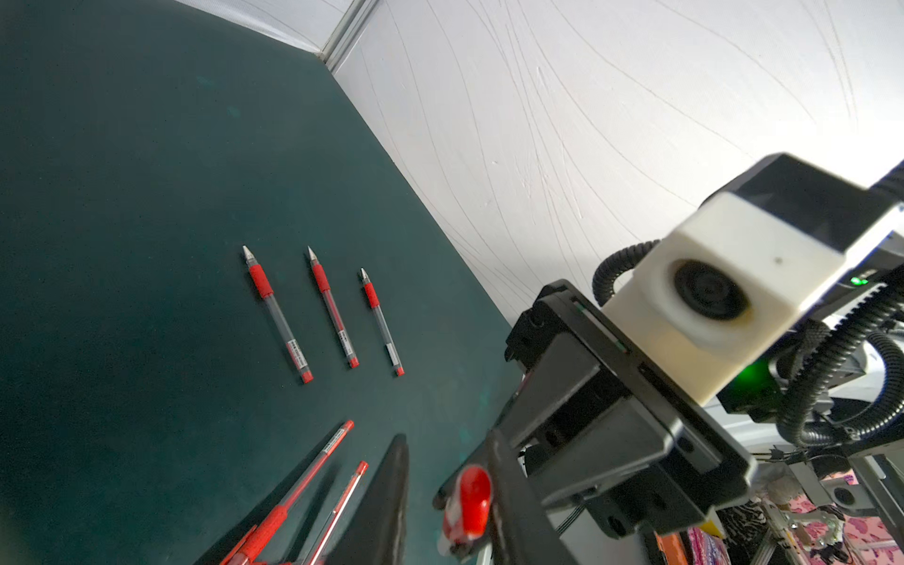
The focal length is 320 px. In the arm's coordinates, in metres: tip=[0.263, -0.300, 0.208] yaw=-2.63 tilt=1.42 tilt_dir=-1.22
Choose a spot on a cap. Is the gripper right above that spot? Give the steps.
Cap: pixel (467, 504)
Going straight down, the gripper lands at: (203, 564)
Offset right in the picture ≈ 0.004 m
Offset up in the picture ≈ -0.014 m, ignoring height (the point only appears above the landing spot because of the viewpoint)
Picture right, in the arm's axes = (cos(yaw), sin(yaw)) = (cos(-2.63), sin(-2.63)) = (-0.872, -0.490)
Picture up, in the arm's axes = (-sin(yaw), cos(yaw)) = (0.490, -0.872)
Move = offset right * picture right + offset up * picture up = 0.004 * (-0.872, -0.490) + (-0.014) * (0.490, -0.872) = (-0.010, 0.010) m
Target = tip + move = (0.263, -0.300) + (-0.010, 0.010) = (0.253, -0.290) m
Length of the move = sqrt((-0.010)^2 + 0.010^2) = 0.014 m
Lined up (within 0.02 m)? 0.014 < 0.02, so yes
